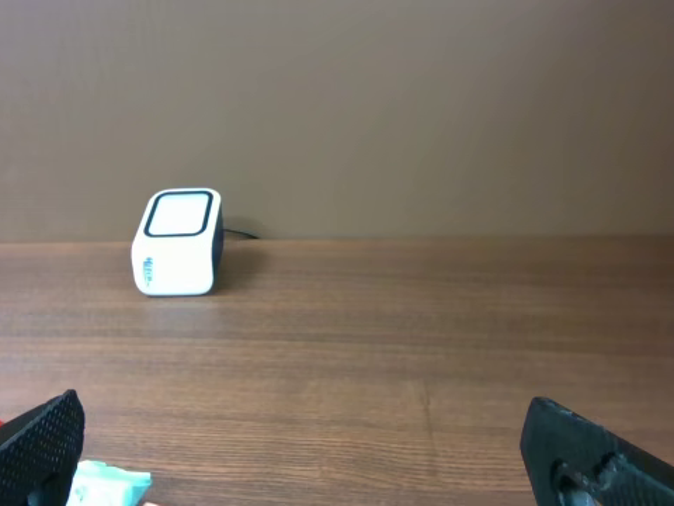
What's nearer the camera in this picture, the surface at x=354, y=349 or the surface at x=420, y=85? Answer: the surface at x=354, y=349
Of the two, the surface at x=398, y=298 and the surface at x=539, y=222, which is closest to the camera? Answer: the surface at x=398, y=298
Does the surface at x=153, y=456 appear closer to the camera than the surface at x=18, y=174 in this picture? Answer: yes
